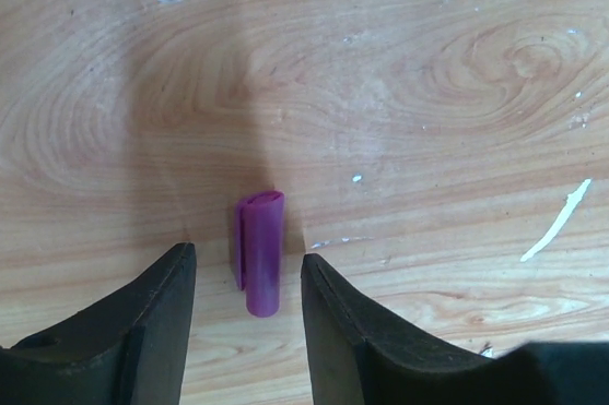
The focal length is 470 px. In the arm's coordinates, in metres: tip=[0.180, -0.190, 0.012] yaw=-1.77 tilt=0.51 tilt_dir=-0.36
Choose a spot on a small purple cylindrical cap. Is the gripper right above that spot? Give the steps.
Small purple cylindrical cap: at (258, 212)
Going straight down, the gripper lands at: (246, 259)
Error right in the image ≈ 0.003 m
Error up in the image ≈ 0.018 m
Image right, in the arm's axes = (cos(yaw), sin(yaw)) = (cos(-1.77), sin(-1.77)) = (-0.198, -0.980)
Image up, in the arm's axes = (-sin(yaw), cos(yaw)) = (0.980, -0.198)
Move = error right × image right + error up × image up = 0.003 × (-0.198, -0.980) + 0.018 × (0.980, -0.198) = (0.017, -0.007) m
Target = tip + move = (0.180, -0.190) + (0.017, -0.007) = (0.197, -0.197) m
Distance to move = √(0.017² + (-0.007)²) = 0.018 m
Lined up (within 0.02 m)? 0.018 < 0.02, so yes
